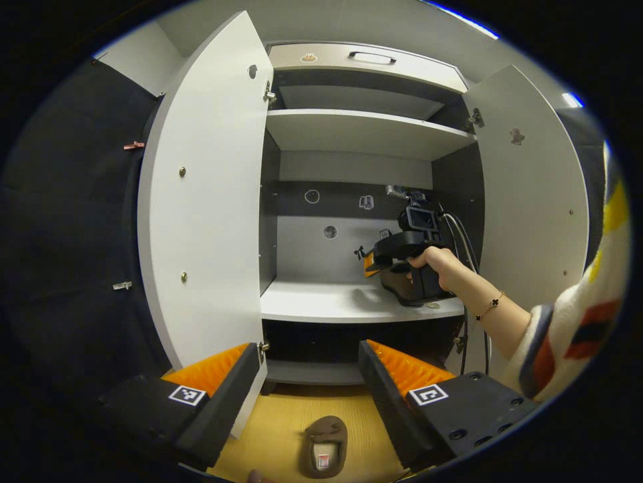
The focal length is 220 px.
**What's the camera depth reading for the spot at (133, 274)? Measure in centimetres. No need to be exact. Answer in JSON.**
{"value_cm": 70}

**please estimate depth for the spot at (224, 257)
Measure in centimetres. No need to be exact. Answer in JSON.**
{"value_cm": 24}

**What is the distance between the camera and the spot at (191, 98)? Measure in centimetres. No need to be exact. Answer in JSON.**
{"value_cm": 12}

**I want the one farther from the camera, the spot at (187, 302) or the brown shoe located at (400, 287). Answer in JSON.**
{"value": "brown shoe located at (400, 287)"}

